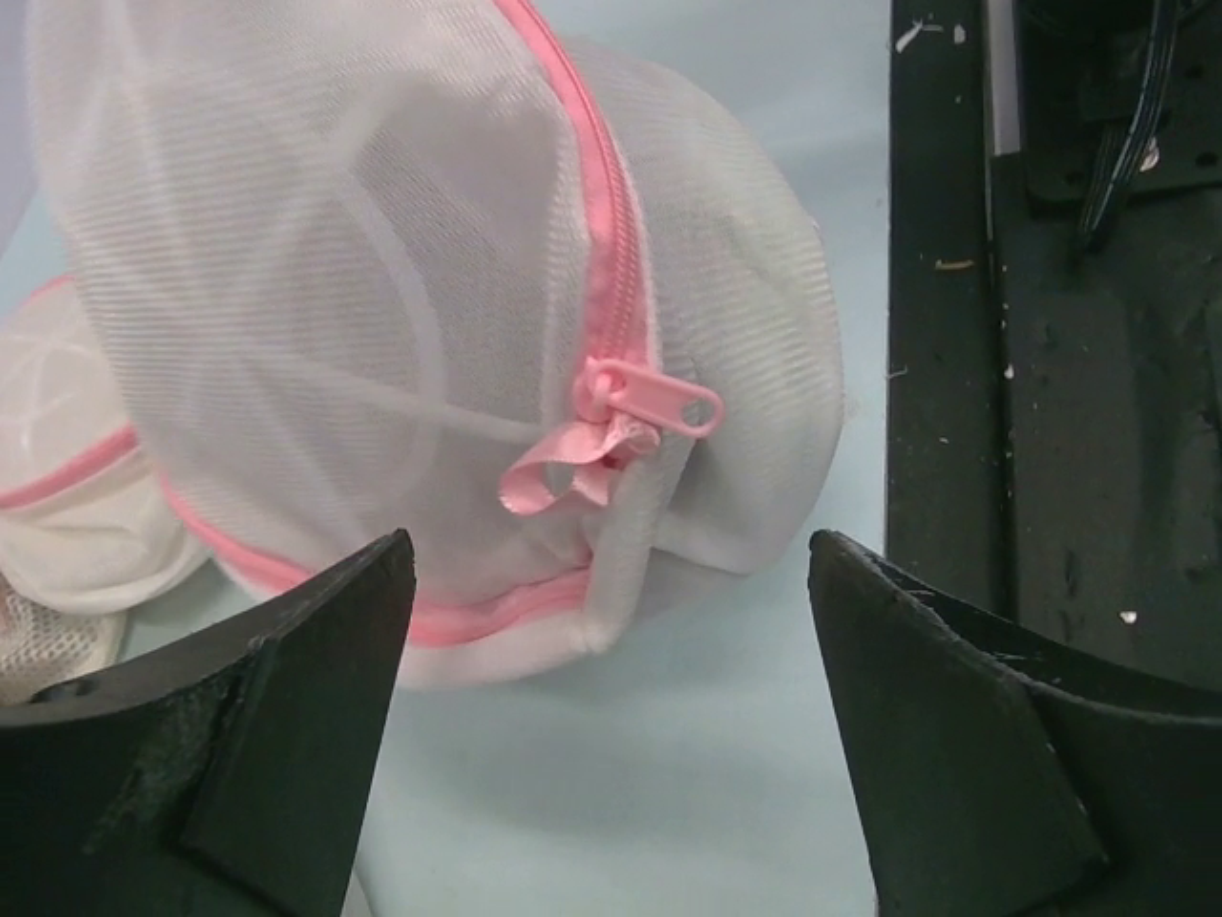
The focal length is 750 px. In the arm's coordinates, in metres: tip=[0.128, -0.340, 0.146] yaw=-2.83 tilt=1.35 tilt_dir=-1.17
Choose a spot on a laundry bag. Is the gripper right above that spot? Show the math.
Laundry bag: at (434, 268)
Where the gripper would land: (608, 553)
Gap right in the image ≈ -0.013 m
Gap up in the image ≈ 0.040 m
Image right, in the arm's axes = (cos(yaw), sin(yaw)) = (cos(-2.83), sin(-2.83)) = (-0.952, -0.307)
Image up, in the arm's axes = (-sin(yaw), cos(yaw)) = (0.307, -0.952)
Move = gap right · image right + gap up · image up = -0.013 · (-0.952, -0.307) + 0.040 · (0.307, -0.952) = (0.025, -0.034) m
New position = tip + move = (0.128, -0.340) + (0.025, -0.034) = (0.153, -0.374) m
Distance to move = √(0.025² + (-0.034)²) = 0.042 m
Lined up (within 0.02 m)? 0.042 ≥ 0.02, so no
